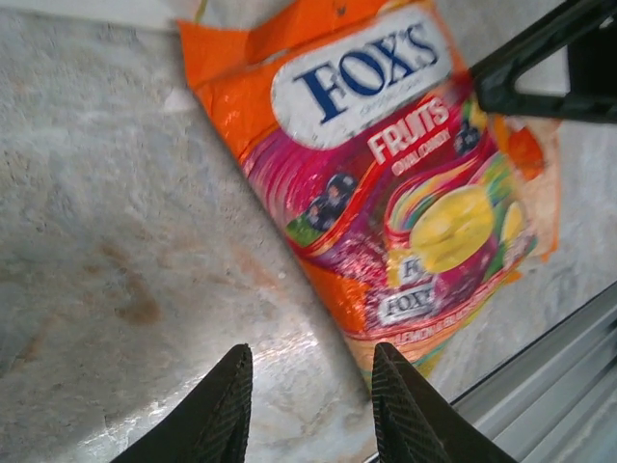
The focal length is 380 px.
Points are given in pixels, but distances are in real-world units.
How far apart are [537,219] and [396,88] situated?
0.130 m

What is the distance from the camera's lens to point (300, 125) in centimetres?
13.5

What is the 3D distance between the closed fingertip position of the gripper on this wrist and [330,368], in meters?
0.072

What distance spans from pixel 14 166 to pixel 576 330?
0.348 meters

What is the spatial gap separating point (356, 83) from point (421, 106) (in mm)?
32

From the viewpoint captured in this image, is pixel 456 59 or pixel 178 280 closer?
pixel 178 280

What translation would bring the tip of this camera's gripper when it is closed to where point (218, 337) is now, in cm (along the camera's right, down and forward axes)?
(-3.4, 0.5, 4.1)

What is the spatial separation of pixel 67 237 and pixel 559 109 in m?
0.181

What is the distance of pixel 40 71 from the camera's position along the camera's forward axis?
0.110m

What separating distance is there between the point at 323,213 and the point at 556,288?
8.67 inches

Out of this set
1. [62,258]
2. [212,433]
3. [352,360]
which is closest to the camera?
[212,433]

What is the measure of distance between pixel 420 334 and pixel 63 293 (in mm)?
130

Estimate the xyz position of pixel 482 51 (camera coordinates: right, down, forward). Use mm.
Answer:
(106, -110, 227)

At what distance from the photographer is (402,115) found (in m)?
0.153

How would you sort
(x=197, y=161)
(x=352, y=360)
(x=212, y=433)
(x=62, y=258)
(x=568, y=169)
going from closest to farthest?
(x=212, y=433) < (x=62, y=258) < (x=197, y=161) < (x=352, y=360) < (x=568, y=169)

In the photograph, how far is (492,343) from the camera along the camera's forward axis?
0.224m

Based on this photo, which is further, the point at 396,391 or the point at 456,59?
the point at 456,59

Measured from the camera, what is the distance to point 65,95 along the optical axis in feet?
0.372

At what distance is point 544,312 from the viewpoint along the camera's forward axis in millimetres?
257

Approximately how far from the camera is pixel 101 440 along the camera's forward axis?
4.58 inches

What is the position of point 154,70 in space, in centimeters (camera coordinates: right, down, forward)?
(-5.2, -5.5, 12.7)

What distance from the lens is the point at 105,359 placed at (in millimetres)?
117

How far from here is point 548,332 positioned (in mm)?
259

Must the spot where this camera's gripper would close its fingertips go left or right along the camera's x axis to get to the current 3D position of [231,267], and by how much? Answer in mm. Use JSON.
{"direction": "left", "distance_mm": 29}

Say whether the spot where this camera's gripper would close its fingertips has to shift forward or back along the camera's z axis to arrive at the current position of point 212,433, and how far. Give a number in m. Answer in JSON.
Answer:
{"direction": "back", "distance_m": 0.034}

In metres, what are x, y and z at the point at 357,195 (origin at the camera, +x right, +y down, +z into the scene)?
(0.018, -0.014, 0.141)

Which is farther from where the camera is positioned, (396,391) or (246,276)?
(246,276)
